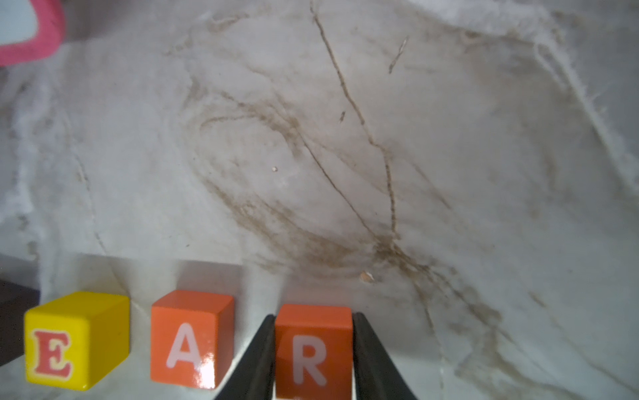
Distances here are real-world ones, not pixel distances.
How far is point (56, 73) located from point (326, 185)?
5.45 inches

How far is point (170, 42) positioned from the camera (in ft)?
0.33

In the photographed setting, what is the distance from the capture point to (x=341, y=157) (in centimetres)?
9.6

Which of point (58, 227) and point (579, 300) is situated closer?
point (579, 300)

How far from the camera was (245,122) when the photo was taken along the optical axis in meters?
0.10

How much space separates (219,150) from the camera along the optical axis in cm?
10.1

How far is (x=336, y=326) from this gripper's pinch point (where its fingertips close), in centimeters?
1.5

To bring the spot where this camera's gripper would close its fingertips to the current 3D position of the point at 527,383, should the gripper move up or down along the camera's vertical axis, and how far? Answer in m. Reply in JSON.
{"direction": "down", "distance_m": 0.019}

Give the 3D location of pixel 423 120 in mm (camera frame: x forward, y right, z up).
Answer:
(92, 45, 30)

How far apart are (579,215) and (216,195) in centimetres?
14.8

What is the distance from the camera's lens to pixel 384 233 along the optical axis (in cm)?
9.5

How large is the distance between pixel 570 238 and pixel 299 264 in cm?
10.9

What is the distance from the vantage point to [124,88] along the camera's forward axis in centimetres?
10.4

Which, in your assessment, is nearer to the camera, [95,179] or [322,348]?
[322,348]

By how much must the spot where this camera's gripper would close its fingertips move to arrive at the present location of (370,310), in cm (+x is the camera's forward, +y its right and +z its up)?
(0.2, 2.3, 0.6)

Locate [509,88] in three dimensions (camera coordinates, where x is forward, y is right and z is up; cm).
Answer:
(8.8, 7.7, 4.0)

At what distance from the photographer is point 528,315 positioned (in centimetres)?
9.1

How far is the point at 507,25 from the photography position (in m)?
0.09

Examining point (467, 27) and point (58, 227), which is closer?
point (467, 27)

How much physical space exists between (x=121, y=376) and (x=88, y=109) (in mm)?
121

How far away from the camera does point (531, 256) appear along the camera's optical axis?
90 mm

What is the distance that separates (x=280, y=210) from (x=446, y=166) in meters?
0.07

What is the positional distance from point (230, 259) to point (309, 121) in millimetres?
67

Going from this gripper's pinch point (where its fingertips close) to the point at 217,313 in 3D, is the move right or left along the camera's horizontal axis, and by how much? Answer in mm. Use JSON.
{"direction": "left", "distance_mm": 39}

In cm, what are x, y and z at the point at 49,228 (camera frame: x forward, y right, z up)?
(11.0, -13.0, -1.4)
